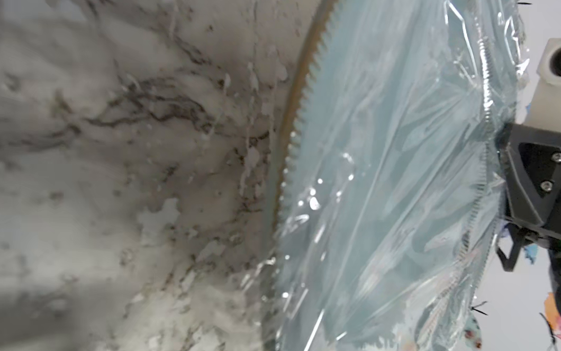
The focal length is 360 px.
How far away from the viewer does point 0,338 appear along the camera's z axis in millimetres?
85

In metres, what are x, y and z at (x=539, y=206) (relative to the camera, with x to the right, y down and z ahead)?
(0.172, 0.019, 0.220)

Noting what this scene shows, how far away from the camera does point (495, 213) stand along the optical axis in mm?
220

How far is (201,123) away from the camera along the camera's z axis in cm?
12.6

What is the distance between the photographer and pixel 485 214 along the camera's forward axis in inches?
8.24

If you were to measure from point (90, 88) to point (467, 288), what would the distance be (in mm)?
216

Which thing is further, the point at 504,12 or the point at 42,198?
the point at 504,12

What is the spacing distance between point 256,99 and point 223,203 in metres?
0.042

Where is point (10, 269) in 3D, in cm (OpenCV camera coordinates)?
(-5.9, 2.0, 8.5)

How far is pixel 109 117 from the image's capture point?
9.9 centimetres

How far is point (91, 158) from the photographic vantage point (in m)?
0.097

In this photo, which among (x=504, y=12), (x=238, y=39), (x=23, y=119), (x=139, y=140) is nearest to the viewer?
(x=23, y=119)

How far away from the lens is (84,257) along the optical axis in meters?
0.098

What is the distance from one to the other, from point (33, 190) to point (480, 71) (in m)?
0.174

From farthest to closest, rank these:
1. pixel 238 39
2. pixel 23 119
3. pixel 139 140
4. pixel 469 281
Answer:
pixel 469 281, pixel 238 39, pixel 139 140, pixel 23 119

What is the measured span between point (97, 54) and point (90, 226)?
4.1cm

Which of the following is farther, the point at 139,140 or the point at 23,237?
the point at 139,140

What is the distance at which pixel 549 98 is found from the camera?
260 mm

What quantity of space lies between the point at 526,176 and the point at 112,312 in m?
0.234

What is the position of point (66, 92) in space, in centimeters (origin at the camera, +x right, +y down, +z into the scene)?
(-5.0, -1.8, 9.0)

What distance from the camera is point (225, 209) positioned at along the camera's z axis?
0.141 metres

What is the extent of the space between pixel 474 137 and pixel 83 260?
17.7 cm

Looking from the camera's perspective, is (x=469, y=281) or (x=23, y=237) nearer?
(x=23, y=237)
